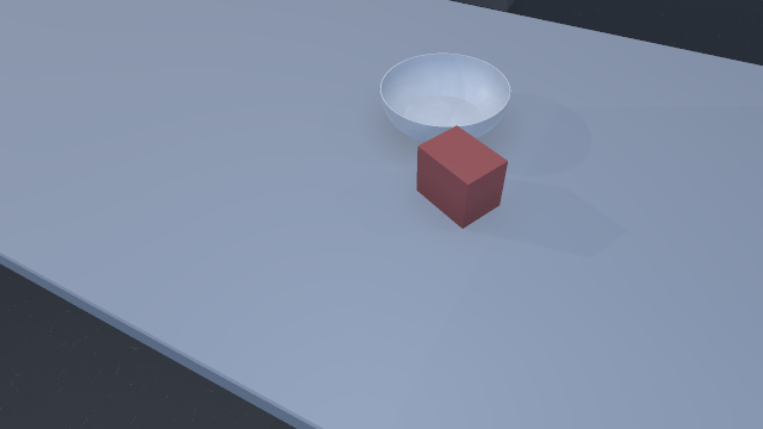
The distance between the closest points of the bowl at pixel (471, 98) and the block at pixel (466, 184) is 0.013 meters.
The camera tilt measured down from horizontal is 47 deg.
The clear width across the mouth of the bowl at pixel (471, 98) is 0.149 meters.
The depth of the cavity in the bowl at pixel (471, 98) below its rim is 0.045 meters.
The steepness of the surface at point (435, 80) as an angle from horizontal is 50 deg.
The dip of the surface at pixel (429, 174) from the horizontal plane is 90 deg.
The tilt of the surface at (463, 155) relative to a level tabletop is 0 deg.
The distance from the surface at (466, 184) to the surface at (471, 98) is 0.223 meters.
